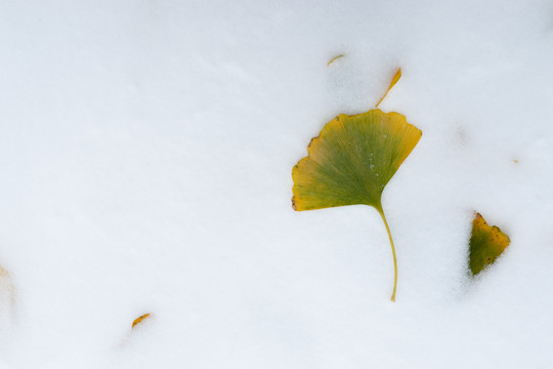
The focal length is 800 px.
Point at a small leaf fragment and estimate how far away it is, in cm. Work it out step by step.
Location: (484, 244)
Endpoints: (475, 275), (490, 226)
Size in the image = sqrt((490 - 475)^2 + (275 - 226)^2) = 51 px
True size ≈ 2.2 cm
Distance = focal length * true size / size in the image = 800 * 2.2 / 51 = 34.5 cm
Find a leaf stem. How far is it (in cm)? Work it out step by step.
Location: (393, 252)
Endpoints: (381, 206), (394, 301)
Size in the image = sqrt((394 - 381)^2 + (301 - 206)^2) = 96 px
True size ≈ 4.2 cm
Distance = focal length * true size / size in the image = 800 * 4.2 / 96 = 35.0 cm
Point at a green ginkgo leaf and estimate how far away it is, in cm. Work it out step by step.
Location: (353, 164)
Endpoints: (308, 209), (400, 115)
Size in the image = sqrt((400 - 308)^2 + (209 - 115)^2) = 132 px
True size ≈ 5.7 cm
Distance = focal length * true size / size in the image = 800 * 5.7 / 132 = 34.5 cm
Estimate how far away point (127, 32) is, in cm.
35.1
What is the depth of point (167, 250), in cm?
35.8
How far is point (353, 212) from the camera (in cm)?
35.6
